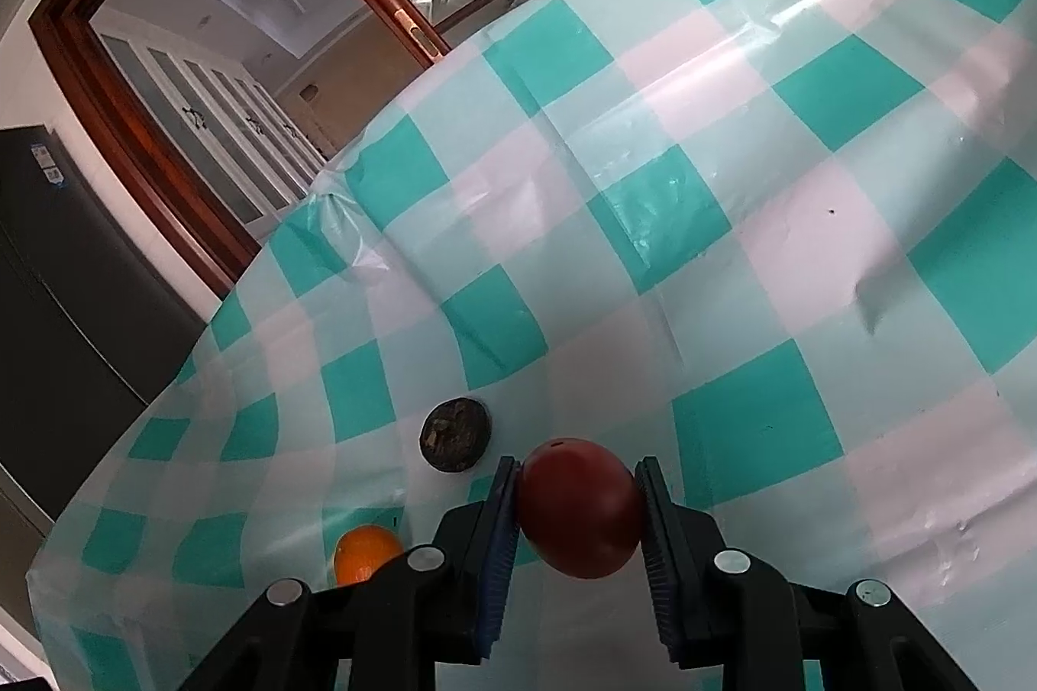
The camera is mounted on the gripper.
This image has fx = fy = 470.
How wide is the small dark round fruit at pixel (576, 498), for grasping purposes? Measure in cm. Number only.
3.0

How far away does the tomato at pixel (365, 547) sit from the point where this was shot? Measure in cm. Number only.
20.1

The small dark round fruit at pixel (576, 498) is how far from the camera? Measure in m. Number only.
0.104

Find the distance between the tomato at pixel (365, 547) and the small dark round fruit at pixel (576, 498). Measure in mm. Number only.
155

